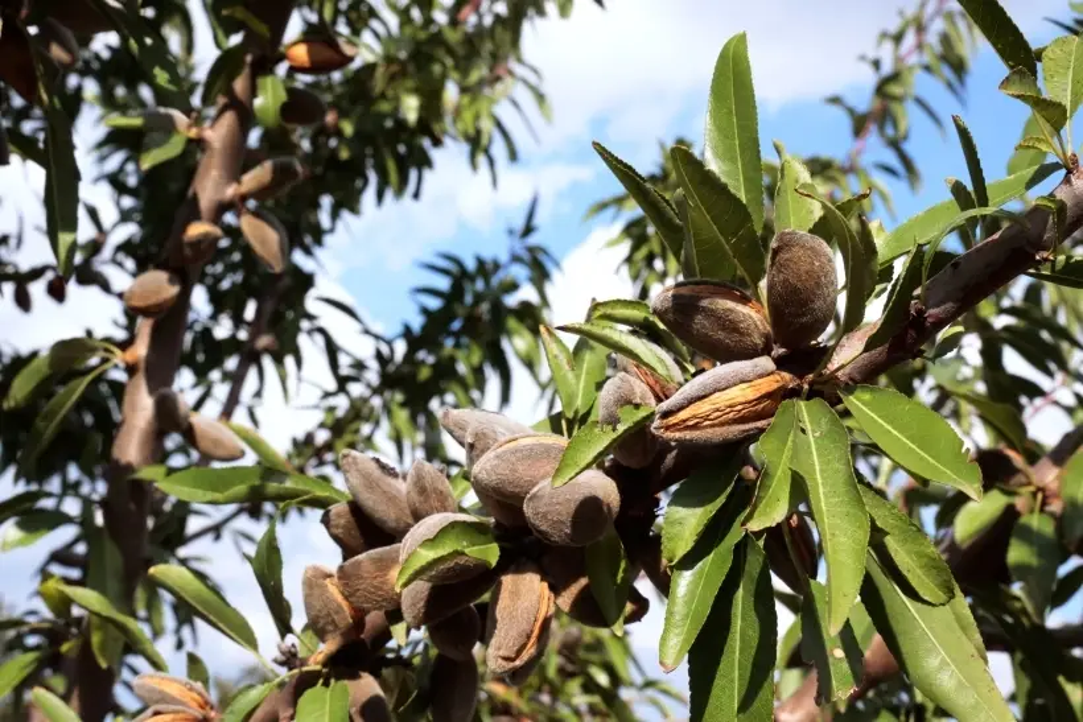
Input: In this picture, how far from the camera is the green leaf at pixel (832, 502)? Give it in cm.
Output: 35.6
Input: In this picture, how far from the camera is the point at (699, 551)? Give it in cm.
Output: 38.6
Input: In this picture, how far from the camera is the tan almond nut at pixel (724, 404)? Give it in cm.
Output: 37.7
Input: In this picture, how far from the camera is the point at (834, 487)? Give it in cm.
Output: 35.9
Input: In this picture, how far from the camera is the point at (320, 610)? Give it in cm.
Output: 45.0
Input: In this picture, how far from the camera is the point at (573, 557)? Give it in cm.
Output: 42.4
